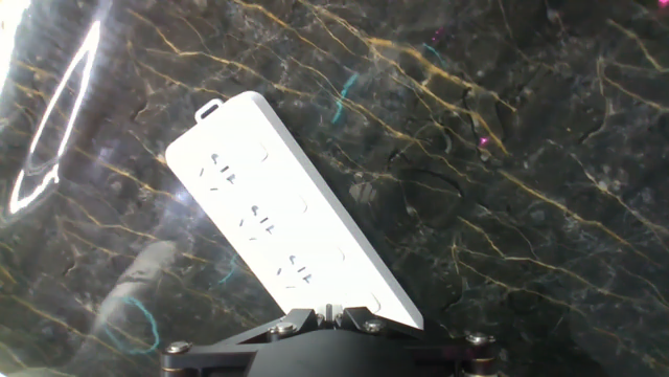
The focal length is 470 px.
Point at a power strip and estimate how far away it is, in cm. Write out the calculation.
Pixel: (240, 163)
Edges: (248, 264), (336, 199)
Size in the image = √((336 - 248)² + (264 - 199)²) = 109 px
Real size ≈ 7.5 cm
Depth = focal length × real size / size in the image = 470 × 7.5 / 109 = 32.3 cm
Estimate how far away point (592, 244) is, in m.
0.315
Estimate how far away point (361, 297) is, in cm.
32.0
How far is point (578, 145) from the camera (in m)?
0.298
